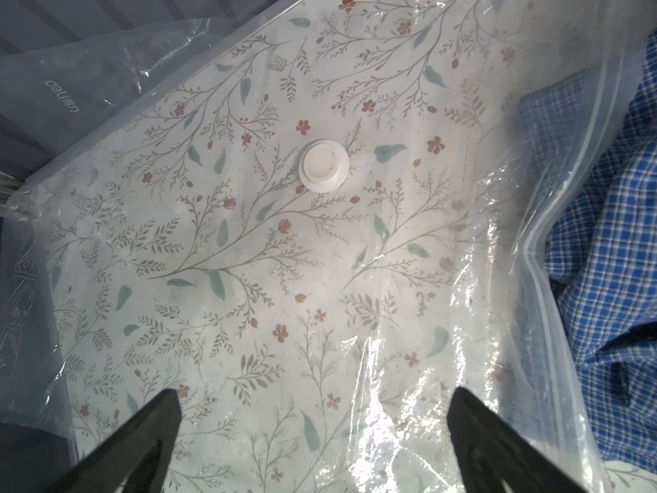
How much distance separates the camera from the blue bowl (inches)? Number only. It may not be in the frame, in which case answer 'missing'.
missing
How far into the scene is the surface at (468,298), counting from the camera (inches)? Number only.
10.1
Locate the vacuum bag with one point. It may not be in the frame, in which case answer 'missing'.
(217,255)
Point to a white valve cap, then give the depth in inches. It may not be in the frame, in which case answer 'missing'.
(323,167), 11.8 inches
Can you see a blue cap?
No
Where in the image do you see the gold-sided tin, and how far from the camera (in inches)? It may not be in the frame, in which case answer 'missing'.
missing
